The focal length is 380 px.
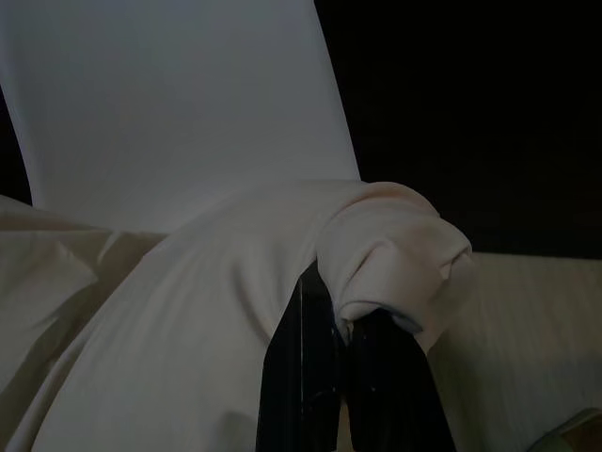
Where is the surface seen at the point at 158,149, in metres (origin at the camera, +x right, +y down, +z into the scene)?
(-0.164, -0.086, 0.438)

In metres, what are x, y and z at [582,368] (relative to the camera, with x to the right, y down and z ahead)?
(0.612, 0.313, 0.814)

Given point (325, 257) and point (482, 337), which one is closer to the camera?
point (325, 257)

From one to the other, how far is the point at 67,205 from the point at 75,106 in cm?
11.2

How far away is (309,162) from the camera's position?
0.446m

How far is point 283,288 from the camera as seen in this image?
12.2cm

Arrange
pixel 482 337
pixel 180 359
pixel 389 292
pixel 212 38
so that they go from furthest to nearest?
pixel 482 337
pixel 212 38
pixel 180 359
pixel 389 292

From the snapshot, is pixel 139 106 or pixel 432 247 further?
pixel 139 106

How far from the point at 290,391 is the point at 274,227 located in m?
0.086

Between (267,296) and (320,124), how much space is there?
0.335 m

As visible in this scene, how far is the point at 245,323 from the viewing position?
0.403 ft

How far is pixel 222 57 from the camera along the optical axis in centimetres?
40.8

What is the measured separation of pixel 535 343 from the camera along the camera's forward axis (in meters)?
0.840

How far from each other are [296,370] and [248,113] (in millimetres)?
396

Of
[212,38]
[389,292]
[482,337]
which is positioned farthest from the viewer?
[482,337]

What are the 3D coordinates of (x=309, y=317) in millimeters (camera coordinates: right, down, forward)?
(2, 19, 78)

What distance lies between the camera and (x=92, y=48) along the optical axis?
40.5cm

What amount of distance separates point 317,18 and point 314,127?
0.111 m

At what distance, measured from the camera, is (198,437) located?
0.110 meters

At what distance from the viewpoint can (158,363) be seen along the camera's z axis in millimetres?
137

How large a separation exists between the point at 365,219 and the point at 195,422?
0.262ft

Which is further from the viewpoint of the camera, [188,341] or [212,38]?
[212,38]

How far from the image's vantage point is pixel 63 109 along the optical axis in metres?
0.422
